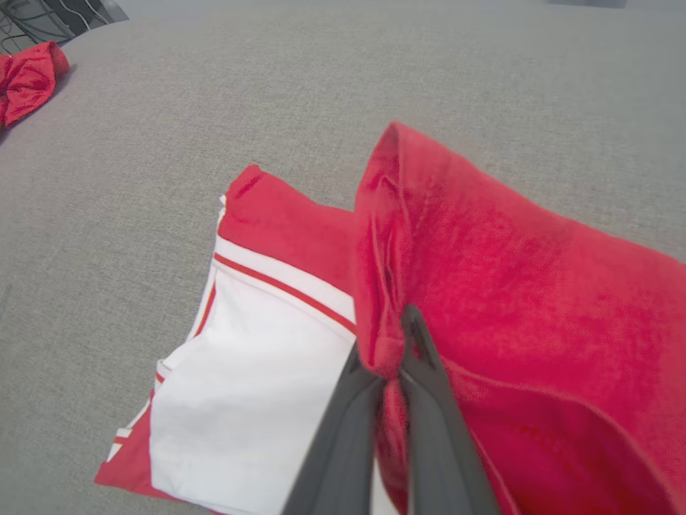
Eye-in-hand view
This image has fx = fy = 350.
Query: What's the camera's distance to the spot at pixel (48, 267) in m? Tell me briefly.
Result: Depth: 0.265 meters.
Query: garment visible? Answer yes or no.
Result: Yes.
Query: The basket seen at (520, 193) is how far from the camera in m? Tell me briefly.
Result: I can't find the basket in this picture.
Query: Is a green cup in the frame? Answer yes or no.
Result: No.
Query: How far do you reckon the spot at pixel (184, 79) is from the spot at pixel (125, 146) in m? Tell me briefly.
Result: That's roughly 0.083 meters.
